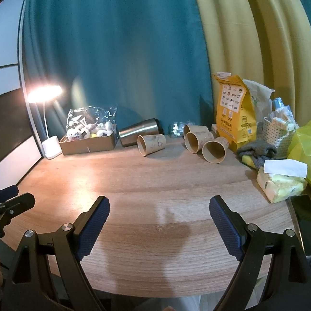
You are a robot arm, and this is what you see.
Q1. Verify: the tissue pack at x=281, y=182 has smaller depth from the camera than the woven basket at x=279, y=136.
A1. Yes.

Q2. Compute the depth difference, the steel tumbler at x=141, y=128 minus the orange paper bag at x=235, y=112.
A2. 16.7 cm.

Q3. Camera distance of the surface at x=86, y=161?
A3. 51.2 cm.

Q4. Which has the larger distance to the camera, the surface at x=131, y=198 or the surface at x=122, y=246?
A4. The surface at x=131, y=198.

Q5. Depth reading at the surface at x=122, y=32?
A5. 42.0 cm.

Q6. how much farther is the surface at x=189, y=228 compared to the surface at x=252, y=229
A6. 18.6 cm.

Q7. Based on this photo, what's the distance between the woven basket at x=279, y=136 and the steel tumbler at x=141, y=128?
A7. 49.0 cm.

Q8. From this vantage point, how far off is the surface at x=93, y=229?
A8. 8.1 cm.

